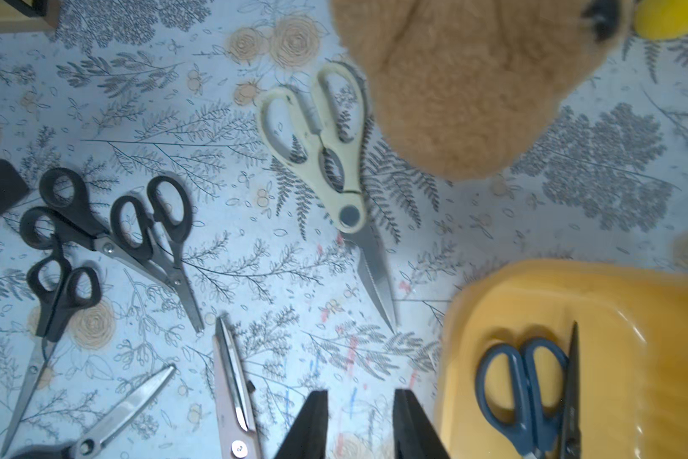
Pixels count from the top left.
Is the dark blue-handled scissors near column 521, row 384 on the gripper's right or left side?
right
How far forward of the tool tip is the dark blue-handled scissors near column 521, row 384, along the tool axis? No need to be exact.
0.07 metres
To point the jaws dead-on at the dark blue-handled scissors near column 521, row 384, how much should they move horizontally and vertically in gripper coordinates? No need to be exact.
right: 0.11 metres and down: 0.07 metres
